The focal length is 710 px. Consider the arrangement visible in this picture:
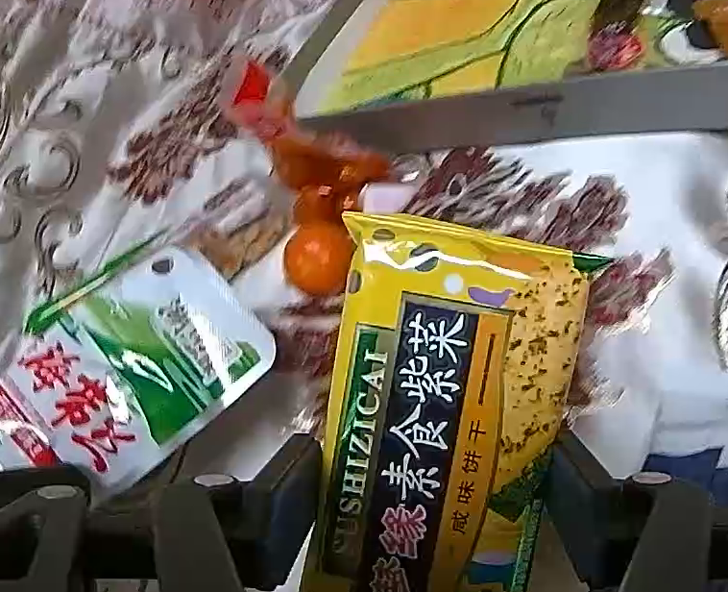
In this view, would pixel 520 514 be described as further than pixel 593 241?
No

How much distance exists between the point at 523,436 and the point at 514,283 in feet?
0.097

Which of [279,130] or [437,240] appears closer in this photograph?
[437,240]

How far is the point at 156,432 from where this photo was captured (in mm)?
209

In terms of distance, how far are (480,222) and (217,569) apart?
228mm

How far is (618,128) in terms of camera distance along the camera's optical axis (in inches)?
11.23

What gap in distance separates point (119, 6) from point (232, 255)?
0.331 metres

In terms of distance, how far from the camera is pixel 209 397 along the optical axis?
8.56 inches

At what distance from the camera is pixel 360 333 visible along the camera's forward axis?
0.141 meters

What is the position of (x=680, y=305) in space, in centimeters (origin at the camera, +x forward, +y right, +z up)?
(22.6, 10.6, -0.3)

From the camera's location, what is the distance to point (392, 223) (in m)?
0.141

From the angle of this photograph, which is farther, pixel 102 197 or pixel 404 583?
pixel 102 197

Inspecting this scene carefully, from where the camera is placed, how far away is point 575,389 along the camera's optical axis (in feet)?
0.755

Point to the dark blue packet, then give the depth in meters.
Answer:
[709,432], 0.197 meters

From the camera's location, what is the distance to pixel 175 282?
23.2 centimetres

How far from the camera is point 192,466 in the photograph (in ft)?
0.875

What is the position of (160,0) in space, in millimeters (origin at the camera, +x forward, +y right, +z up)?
(549, -174, 244)

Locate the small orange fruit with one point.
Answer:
[315,245]

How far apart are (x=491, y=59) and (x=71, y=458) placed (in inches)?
11.93
